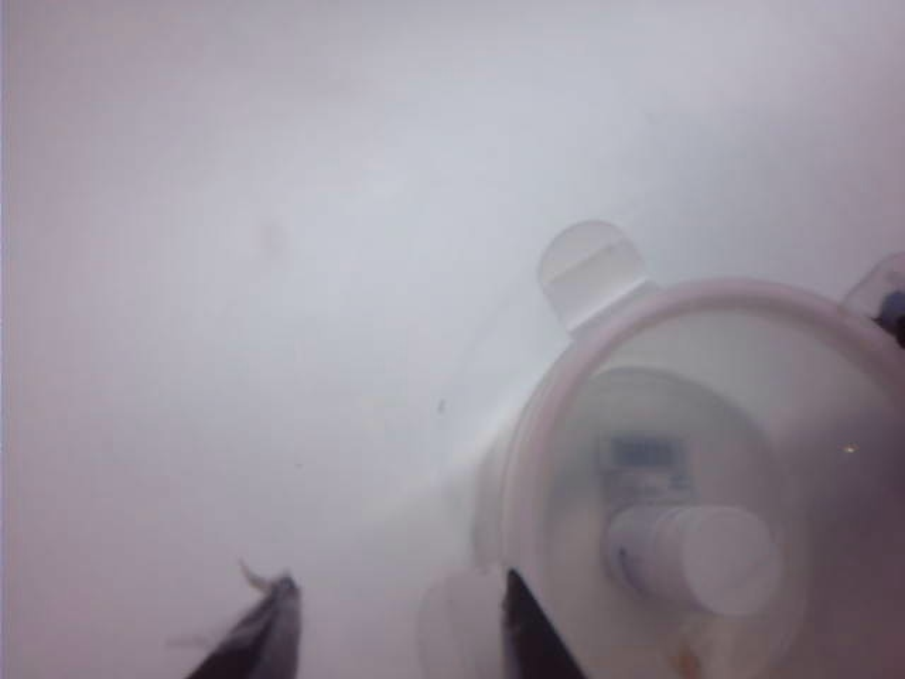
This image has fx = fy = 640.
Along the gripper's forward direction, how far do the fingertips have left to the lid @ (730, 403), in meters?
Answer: 0.166 m
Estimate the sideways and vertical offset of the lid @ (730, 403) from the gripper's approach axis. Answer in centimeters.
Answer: right 12.2 cm, down 7.9 cm
